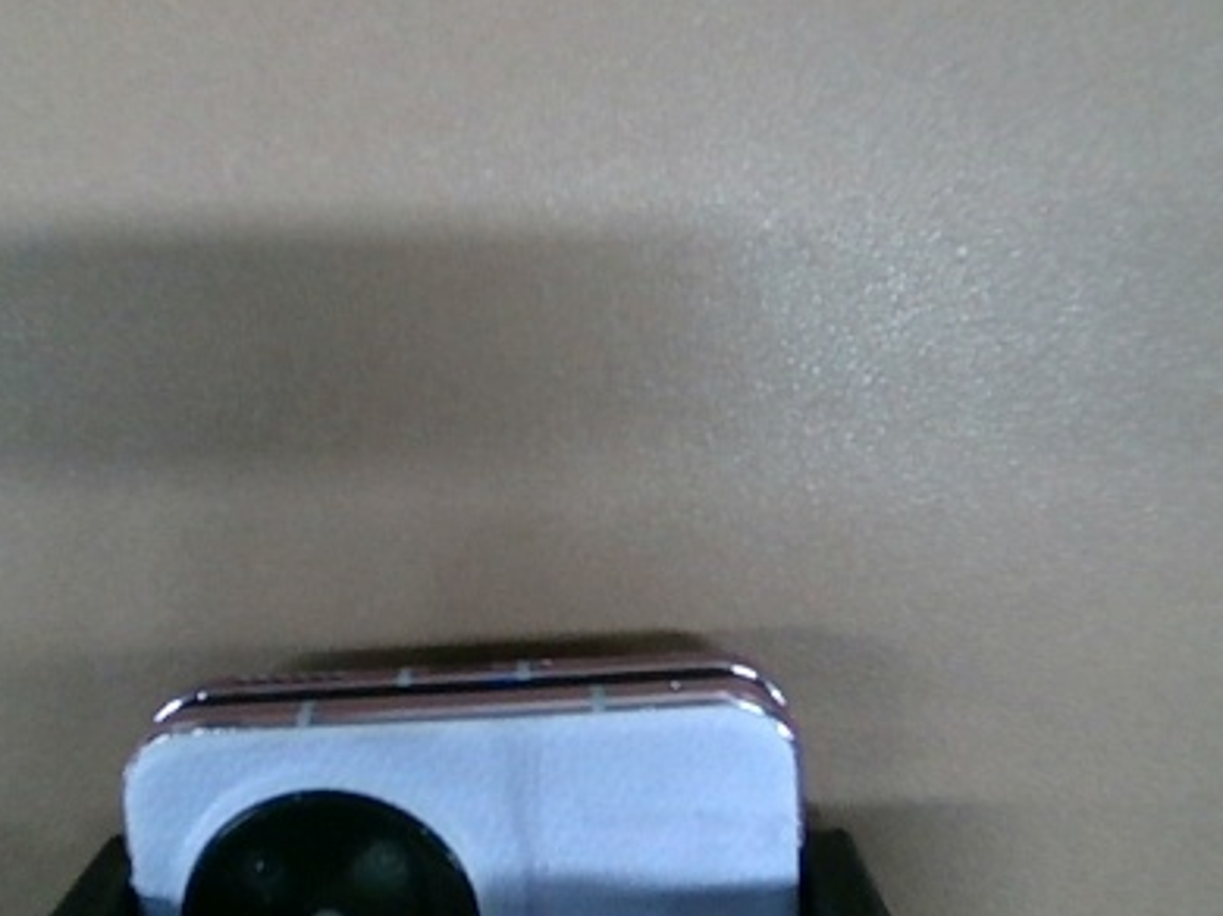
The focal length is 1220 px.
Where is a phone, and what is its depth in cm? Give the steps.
Pixel: (462, 908)
Edge pixels: (146, 911), (798, 903)
Size in pixels = √((798 − 146)² + (911 − 903)²) = 652 px
Real size ≈ 7.1 cm
Distance = focal length × real size ÷ size in pixels = 1220 × 7.1 ÷ 652 = 13.3 cm
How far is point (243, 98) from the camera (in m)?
0.149
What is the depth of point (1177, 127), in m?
0.150
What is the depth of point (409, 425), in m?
0.151
